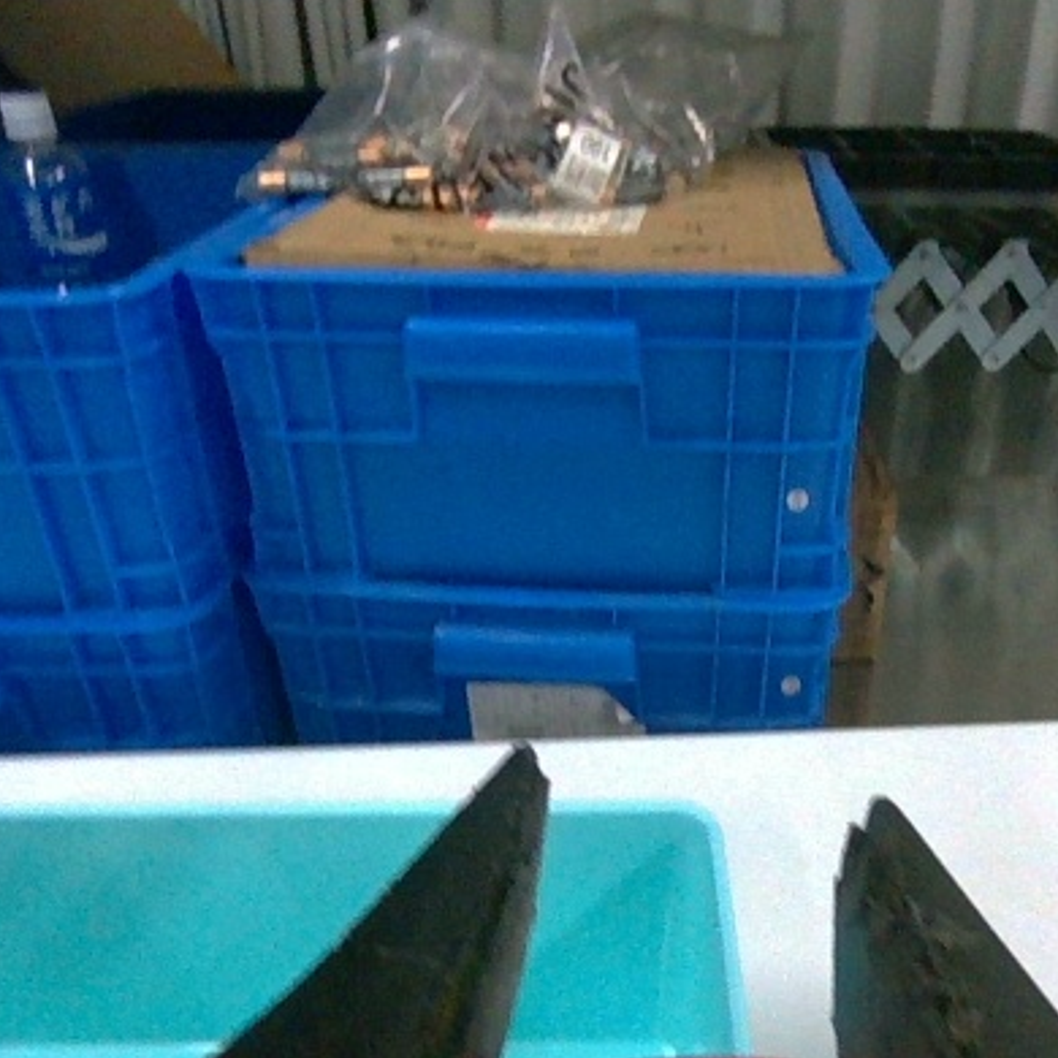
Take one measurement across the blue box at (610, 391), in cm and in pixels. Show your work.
True span ≈ 29.2 cm
Edge pixels: (240, 426), (862, 368)
Span in the image = sqrt((862 - 240)^2 + (426 - 368)^2) = 625 px
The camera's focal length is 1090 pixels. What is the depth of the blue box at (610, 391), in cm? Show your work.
Depth = focal length * true span / span in the image = 1090 * 29.2 / 625 = 50.9 cm
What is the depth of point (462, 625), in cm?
55.6
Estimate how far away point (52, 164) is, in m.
0.741
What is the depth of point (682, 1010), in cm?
34.3
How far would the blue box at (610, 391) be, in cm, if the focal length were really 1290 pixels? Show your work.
Depth = focal length * true span / span in the image = 1290 * 29.2 / 625 = 60.3 cm
